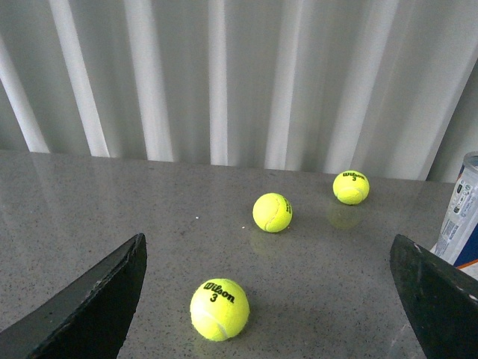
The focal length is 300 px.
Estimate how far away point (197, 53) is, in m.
0.600
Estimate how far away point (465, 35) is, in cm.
53.8
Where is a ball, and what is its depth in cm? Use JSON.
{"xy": [218, 310], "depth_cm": 32.2}
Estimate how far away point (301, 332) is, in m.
0.360
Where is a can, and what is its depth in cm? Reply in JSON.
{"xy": [463, 217], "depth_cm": 33.1}
